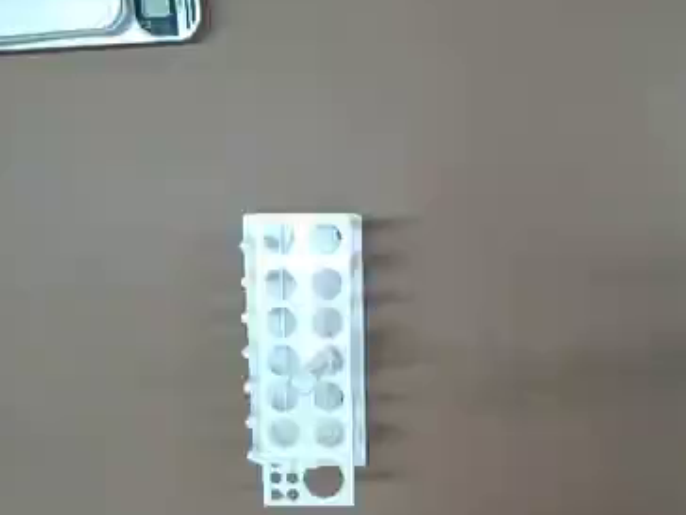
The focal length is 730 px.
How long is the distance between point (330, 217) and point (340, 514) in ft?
0.922

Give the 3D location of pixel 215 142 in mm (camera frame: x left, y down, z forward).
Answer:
(104, -95, 643)

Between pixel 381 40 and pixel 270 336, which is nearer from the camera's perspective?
pixel 270 336

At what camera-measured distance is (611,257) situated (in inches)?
23.89

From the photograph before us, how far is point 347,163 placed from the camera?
0.630m

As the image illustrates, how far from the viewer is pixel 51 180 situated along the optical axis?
0.663 metres

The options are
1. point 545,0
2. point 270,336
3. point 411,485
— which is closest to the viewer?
point 270,336

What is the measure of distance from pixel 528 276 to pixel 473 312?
56 mm

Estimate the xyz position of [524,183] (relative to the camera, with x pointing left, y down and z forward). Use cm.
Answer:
(-15.4, -6.2, 61.3)

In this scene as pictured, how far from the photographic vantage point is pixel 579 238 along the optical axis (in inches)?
24.00

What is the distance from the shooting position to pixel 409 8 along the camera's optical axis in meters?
0.616

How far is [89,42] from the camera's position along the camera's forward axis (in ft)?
2.088

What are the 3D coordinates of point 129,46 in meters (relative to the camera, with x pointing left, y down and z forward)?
(0.173, -0.172, 0.647)

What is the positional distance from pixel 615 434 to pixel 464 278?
0.639 ft

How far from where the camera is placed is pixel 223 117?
64.1 cm

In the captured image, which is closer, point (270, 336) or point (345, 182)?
point (270, 336)

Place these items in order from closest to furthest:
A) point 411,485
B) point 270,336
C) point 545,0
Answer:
point 270,336 → point 545,0 → point 411,485

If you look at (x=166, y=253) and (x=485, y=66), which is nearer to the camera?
(x=485, y=66)

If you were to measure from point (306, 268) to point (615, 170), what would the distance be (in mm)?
274

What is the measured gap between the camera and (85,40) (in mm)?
634

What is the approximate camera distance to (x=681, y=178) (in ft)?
1.955

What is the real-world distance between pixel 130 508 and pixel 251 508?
0.110 metres

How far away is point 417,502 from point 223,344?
22.3cm
